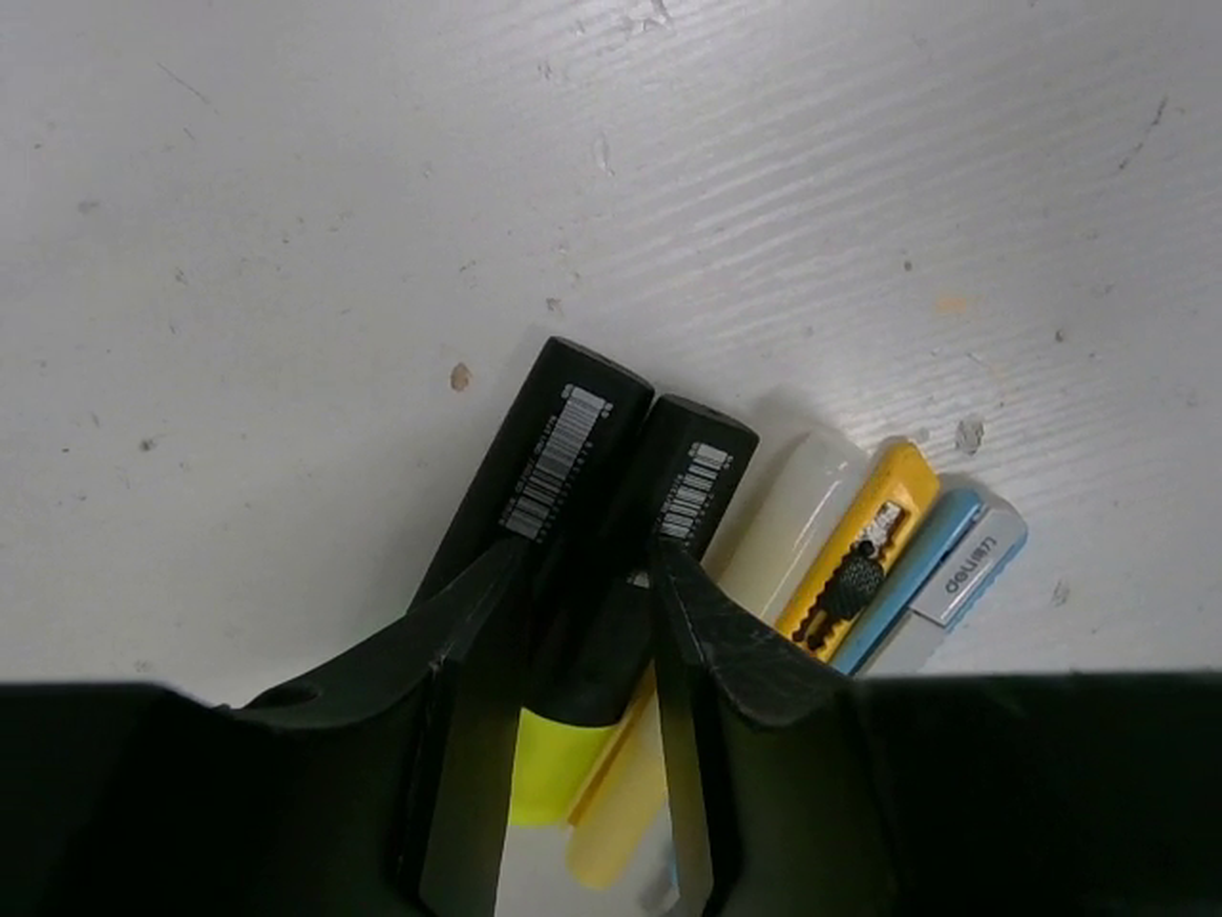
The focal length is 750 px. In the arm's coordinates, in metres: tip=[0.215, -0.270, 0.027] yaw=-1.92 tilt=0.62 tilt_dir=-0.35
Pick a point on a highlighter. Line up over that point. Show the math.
Highlighter: pixel (690, 459)
Going straight down, the gripper lands at: (587, 549)
Offset right in the image ≈ 0.021 m
Offset up in the image ≈ 0.018 m
Image right, in the arm's axes = (cos(yaw), sin(yaw)) = (cos(-1.92), sin(-1.92)) = (-0.342, -0.940)
Image up, in the arm's axes = (-sin(yaw), cos(yaw)) = (0.940, -0.342)
Move = offset right × image right + offset up × image up = 0.021 × (-0.342, -0.940) + 0.018 × (0.940, -0.342) = (0.010, -0.026) m
Target = tip + move = (0.215, -0.270) + (0.010, -0.026) = (0.225, -0.296) m
Length of the move = √(0.010² + (-0.026)²) = 0.028 m
Lined up already (within 0.02 m)? 0.028 ≥ 0.02, so no
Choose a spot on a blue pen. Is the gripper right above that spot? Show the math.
Blue pen: pixel (974, 533)
Going straight down, the gripper lands at: (587, 549)
Offset right in the image ≈ 0.080 m
Offset up in the image ≈ 0.002 m
Image right, in the arm's axes = (cos(yaw), sin(yaw)) = (cos(-1.92), sin(-1.92)) = (-0.342, -0.940)
Image up, in the arm's axes = (-sin(yaw), cos(yaw)) = (0.940, -0.342)
Move = offset right × image right + offset up × image up = 0.080 × (-0.342, -0.940) + 0.002 × (0.940, -0.342) = (-0.025, -0.076) m
Target = tip + move = (0.215, -0.270) + (-0.025, -0.076) = (0.190, -0.346) m
Length of the move = √((-0.025)² + (-0.076)²) = 0.080 m
Lined up (within 0.02 m)? 0.080 ≥ 0.02, so no
